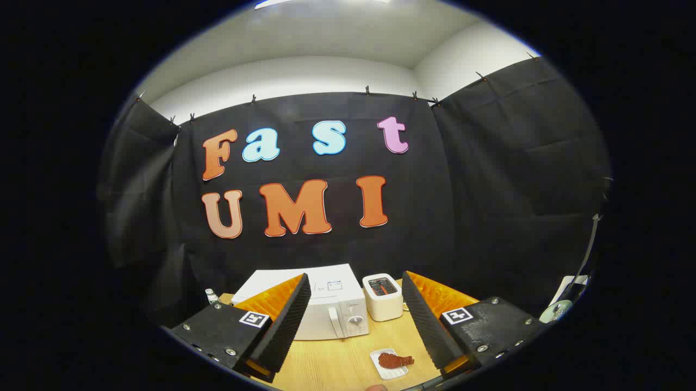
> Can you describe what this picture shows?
A fisheye view shows two gripper jaws over a wooden table with white appliances and a small dish, in front of black curtains with colourful letters on them.
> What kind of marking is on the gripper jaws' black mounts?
Black-and-white square markers
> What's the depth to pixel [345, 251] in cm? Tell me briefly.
Approximately 87.4cm.
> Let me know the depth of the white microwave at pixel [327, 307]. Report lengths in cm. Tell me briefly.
37.5cm or so.
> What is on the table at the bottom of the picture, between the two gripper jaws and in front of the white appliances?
It is a small white dish with something reddish-brown on it.
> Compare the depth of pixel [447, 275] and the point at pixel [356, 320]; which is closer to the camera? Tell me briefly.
The point at pixel [356, 320] is closest.
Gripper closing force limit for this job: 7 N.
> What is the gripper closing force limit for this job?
7 N
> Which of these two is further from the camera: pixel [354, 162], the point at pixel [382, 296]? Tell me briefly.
Farther: pixel [354, 162]
